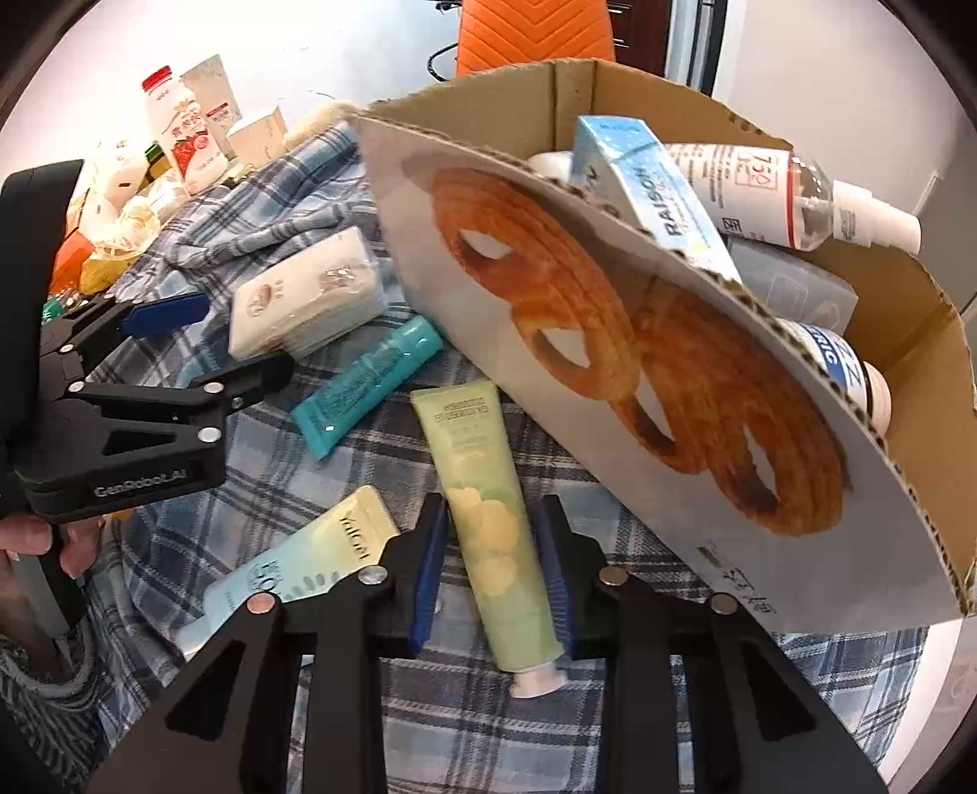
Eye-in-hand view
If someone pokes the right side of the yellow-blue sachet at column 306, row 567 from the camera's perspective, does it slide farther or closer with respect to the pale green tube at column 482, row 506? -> Farther.
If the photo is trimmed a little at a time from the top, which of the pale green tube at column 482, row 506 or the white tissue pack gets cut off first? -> The white tissue pack.
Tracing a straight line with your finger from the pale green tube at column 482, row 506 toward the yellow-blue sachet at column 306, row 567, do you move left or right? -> Left.
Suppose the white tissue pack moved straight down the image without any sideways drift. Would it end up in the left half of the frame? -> Yes.
